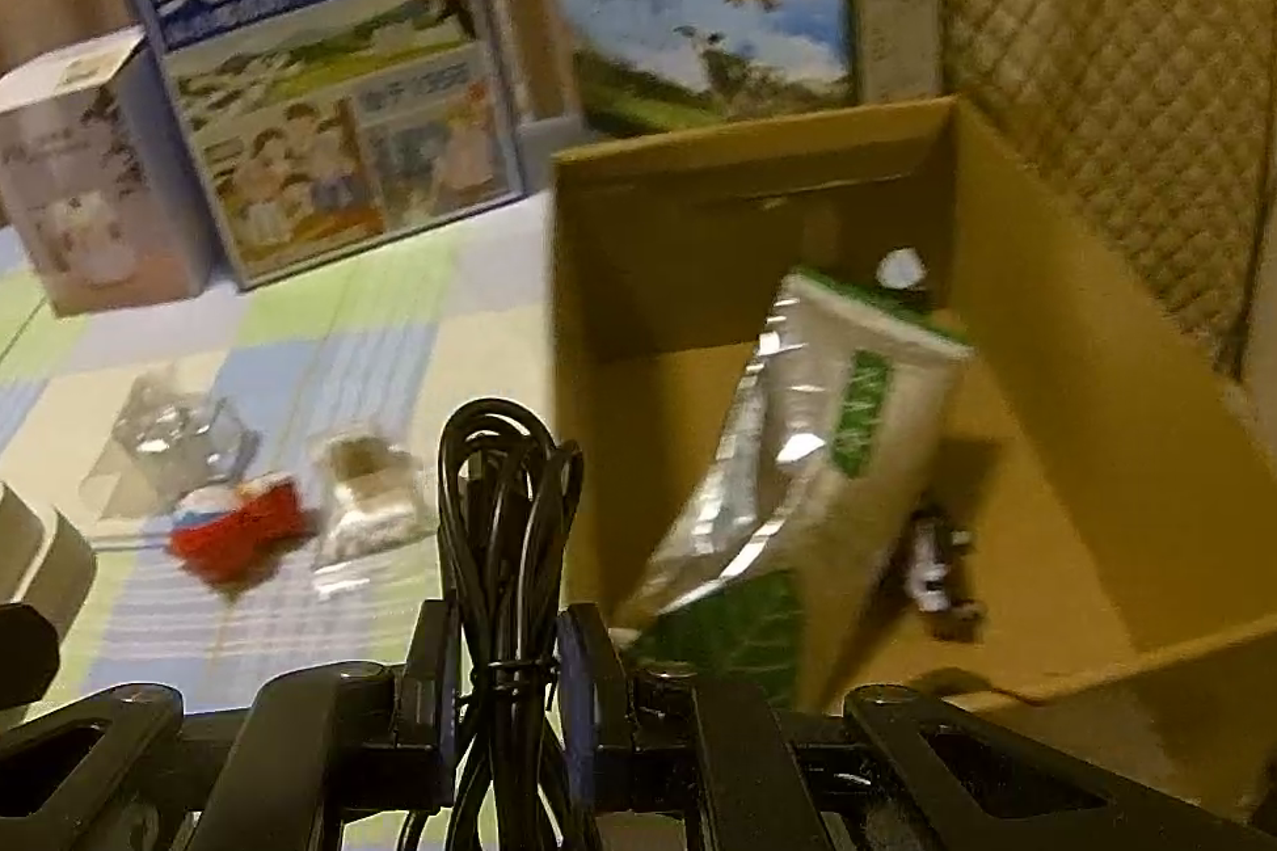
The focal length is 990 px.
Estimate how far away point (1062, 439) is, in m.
0.390
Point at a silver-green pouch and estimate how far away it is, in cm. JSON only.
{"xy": [813, 454], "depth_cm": 35.6}
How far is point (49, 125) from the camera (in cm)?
62.6
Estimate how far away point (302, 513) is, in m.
0.502
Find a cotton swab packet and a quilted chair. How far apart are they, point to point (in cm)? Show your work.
Cotton swab packet: at (362, 493), depth: about 47.0 cm
Quilted chair: at (1109, 63), depth: about 69.9 cm
Difference across the image: about 67.8 cm
Depth difference = 69.9 - 47.0 = 22.9 cm
Straight-line distance = sqrt(difference across the image^2 + depth difference^2) = sqrt(67.8^2 + 22.9^2) = 71.6 cm
